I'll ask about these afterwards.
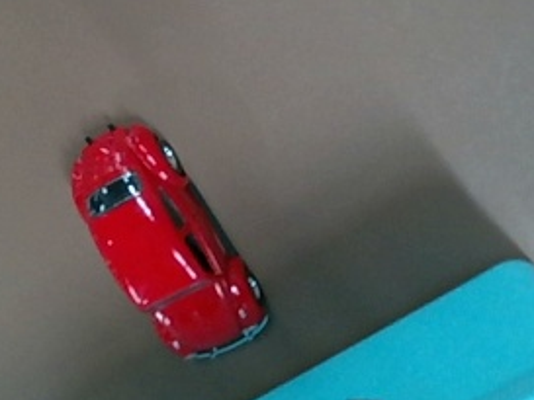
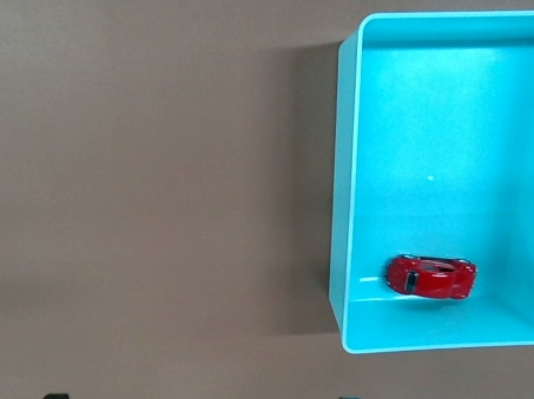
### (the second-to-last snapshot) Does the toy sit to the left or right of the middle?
Left.

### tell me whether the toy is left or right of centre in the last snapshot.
Right.

